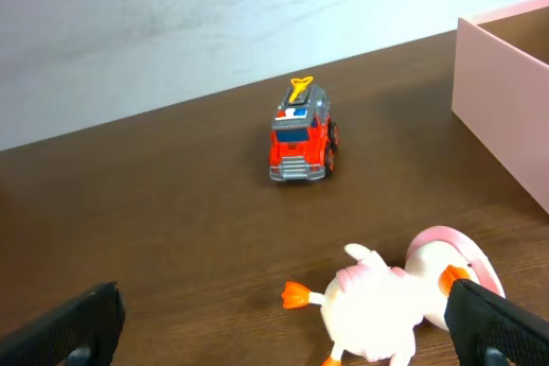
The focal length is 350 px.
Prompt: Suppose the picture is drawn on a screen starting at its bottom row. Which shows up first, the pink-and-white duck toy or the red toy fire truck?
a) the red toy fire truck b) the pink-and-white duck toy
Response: b) the pink-and-white duck toy

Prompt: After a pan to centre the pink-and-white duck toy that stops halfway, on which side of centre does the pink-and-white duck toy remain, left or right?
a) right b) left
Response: a) right

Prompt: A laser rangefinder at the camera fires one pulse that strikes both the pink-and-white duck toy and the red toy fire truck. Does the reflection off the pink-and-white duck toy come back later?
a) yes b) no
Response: b) no

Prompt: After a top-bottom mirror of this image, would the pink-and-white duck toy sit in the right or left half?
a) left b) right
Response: b) right

